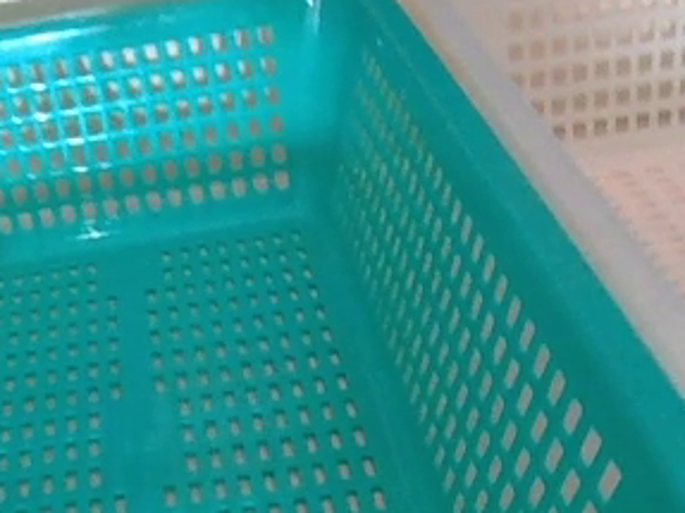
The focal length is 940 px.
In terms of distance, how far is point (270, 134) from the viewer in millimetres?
455

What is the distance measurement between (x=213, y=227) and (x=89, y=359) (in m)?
0.104

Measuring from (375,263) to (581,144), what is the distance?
5.87 inches

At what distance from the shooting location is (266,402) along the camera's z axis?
360 mm

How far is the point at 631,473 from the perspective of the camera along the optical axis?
21.1cm

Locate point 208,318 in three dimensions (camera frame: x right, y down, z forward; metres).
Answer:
(-0.058, 0.027, 0.403)

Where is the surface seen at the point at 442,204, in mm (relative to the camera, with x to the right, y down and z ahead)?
(32, -17, 323)

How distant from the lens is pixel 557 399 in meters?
0.244

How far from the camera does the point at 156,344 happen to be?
39.1cm

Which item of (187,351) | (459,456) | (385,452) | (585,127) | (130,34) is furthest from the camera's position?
(585,127)

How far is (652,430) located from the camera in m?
0.208

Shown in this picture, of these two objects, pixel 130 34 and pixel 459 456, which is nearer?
pixel 459 456

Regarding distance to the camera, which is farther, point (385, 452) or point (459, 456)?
point (385, 452)

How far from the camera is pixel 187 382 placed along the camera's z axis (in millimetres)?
371

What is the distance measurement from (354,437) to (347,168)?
0.137m

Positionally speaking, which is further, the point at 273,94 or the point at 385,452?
the point at 273,94

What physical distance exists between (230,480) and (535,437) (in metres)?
0.120

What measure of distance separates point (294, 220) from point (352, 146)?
5.3 cm

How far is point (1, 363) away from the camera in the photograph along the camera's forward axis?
0.383 metres

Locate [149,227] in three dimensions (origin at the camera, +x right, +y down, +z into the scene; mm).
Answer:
(-95, -14, 456)

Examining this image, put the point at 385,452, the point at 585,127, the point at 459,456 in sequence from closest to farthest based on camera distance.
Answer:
the point at 459,456 < the point at 385,452 < the point at 585,127

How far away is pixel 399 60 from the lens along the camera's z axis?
1.224 ft

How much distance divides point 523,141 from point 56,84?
0.224 metres
